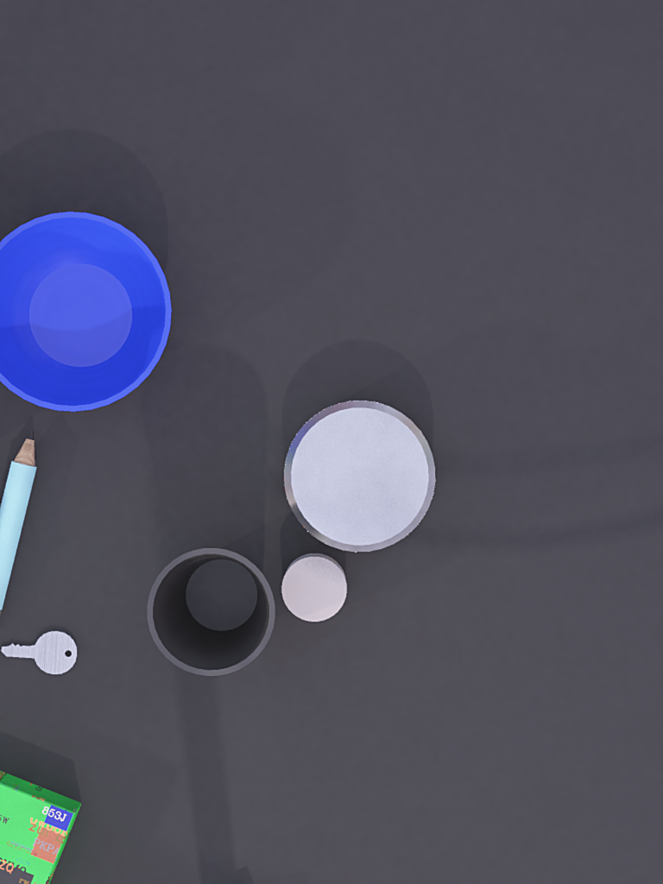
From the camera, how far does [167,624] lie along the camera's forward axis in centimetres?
102.1

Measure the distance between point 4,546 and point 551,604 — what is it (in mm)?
316

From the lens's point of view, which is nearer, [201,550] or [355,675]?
[201,550]

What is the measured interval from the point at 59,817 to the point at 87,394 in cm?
23.9

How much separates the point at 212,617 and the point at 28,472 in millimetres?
134

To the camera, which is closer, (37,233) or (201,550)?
(201,550)

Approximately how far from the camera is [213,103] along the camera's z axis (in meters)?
1.087

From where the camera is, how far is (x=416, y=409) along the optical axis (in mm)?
1089

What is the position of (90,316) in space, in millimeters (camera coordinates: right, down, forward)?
(-139, -72, 1085)

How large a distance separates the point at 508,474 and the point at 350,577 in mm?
109

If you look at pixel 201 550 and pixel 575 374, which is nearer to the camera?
pixel 201 550

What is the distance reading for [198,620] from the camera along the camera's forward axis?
1087 mm

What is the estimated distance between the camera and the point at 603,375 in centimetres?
108.9

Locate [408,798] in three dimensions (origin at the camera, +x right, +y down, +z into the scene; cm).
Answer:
(4.5, 20.6, 109.2)

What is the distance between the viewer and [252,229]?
42.83 inches

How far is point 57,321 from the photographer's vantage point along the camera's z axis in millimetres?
1085

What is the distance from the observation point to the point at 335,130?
108.7cm
